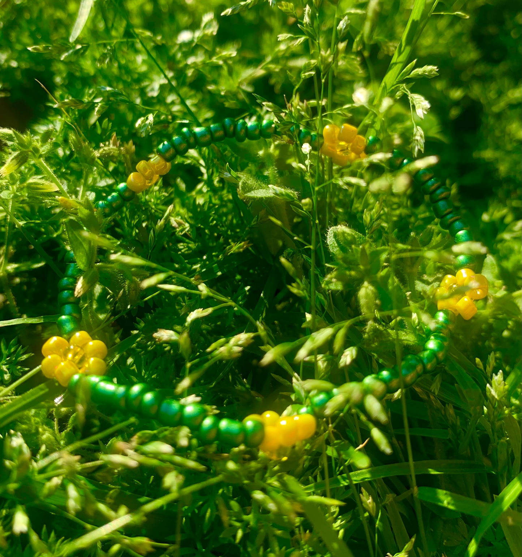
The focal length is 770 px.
The physical width of the beaded bracelet comes out to 6.4 cm.
The distance from the camera to the beaded bracelet comes out to 10.2 cm.
The straight-line distance between the beaded bracelet @ (269, 425) and the yellow flower-shaped bead cluster @ (284, 429) is 0.3 cm.
